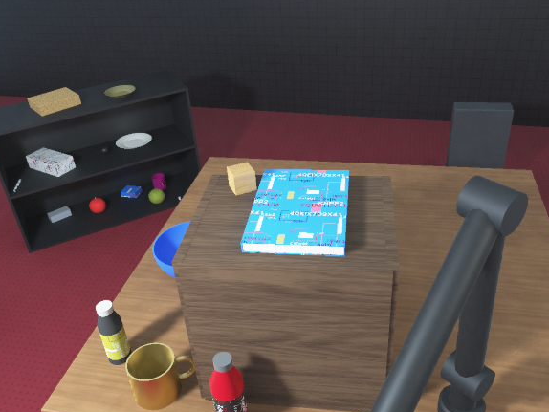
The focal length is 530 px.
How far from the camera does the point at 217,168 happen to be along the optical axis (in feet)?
5.566

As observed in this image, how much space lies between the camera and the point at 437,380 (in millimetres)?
963

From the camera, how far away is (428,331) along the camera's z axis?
0.612m

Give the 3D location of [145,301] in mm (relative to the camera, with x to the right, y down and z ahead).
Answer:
(-289, 215, 1191)

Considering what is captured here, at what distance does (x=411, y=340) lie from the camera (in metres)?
0.617

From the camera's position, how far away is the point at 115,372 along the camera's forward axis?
1026mm

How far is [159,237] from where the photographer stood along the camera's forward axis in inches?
49.74

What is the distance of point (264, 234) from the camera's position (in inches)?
31.73

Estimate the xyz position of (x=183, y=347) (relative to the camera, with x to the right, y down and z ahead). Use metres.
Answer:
(-0.184, 0.285, 1.068)

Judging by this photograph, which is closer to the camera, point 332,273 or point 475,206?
point 475,206

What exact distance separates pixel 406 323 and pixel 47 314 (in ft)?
5.290

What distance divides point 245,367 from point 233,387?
0.068 meters

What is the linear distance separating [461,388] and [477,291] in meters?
0.205

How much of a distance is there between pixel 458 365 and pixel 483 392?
2.56 inches

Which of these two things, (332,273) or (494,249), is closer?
(494,249)

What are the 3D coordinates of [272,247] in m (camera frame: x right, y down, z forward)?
(-0.004, 0.061, 0.791)

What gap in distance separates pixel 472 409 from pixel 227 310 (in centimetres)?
43.2

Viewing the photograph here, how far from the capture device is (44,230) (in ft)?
8.700

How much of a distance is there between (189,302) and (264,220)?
0.173 meters

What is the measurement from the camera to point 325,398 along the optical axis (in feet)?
2.984
